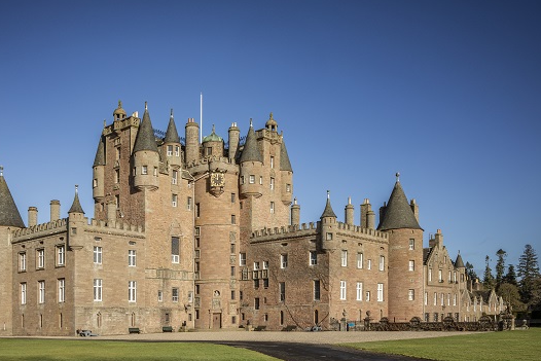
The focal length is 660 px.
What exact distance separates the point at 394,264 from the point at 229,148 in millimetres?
21530

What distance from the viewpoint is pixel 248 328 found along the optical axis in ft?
214

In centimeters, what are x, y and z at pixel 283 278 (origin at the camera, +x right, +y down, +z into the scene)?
(128, 979, 6620)

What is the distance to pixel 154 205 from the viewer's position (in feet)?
210

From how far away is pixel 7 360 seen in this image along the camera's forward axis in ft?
83.6

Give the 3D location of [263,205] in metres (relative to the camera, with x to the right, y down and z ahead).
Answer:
(-0.74, 2.68, 71.57)

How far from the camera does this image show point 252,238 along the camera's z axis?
228 feet

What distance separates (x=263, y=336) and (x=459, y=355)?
23120 millimetres

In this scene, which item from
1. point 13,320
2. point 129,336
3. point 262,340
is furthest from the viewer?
point 13,320

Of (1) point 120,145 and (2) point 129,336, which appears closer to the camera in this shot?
(2) point 129,336

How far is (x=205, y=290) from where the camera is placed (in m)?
66.9

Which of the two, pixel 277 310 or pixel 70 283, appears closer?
pixel 70 283

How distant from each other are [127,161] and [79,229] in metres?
11.9

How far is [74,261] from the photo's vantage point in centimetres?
5591

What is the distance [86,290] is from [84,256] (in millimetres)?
2940

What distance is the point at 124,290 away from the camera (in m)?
59.8

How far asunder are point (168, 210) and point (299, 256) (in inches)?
545

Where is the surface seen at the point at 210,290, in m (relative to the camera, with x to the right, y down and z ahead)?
(-6.14, 11.22, 66.99)

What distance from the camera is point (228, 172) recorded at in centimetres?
6959

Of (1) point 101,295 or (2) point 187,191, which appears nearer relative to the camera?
(1) point 101,295

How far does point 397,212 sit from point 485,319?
581 inches

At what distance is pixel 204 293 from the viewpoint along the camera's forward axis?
66.9 metres

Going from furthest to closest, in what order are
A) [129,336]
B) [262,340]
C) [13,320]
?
[13,320], [129,336], [262,340]
